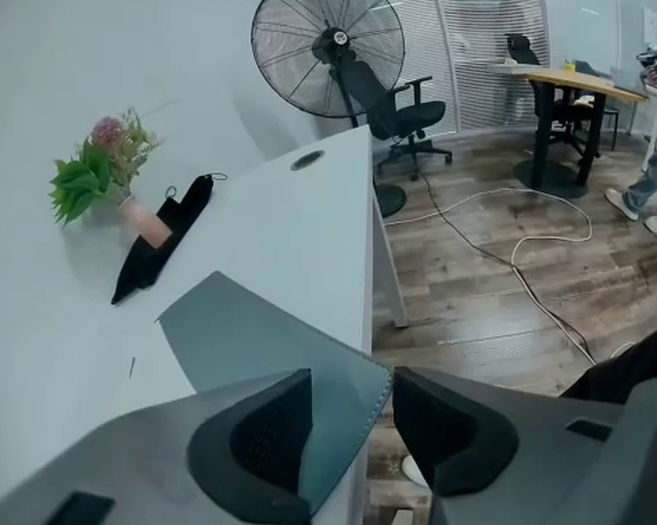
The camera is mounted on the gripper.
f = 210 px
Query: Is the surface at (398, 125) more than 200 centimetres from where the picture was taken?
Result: No
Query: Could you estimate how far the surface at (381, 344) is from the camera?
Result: 82.6 centimetres from the camera.
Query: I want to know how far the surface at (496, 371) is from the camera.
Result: About 56.3 centimetres.
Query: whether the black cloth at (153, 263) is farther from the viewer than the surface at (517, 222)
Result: No
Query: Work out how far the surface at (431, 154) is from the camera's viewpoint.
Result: About 165.7 centimetres from the camera.
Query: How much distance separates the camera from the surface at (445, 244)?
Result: Roughly 100.3 centimetres from the viewpoint.
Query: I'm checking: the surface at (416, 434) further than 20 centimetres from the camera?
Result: No
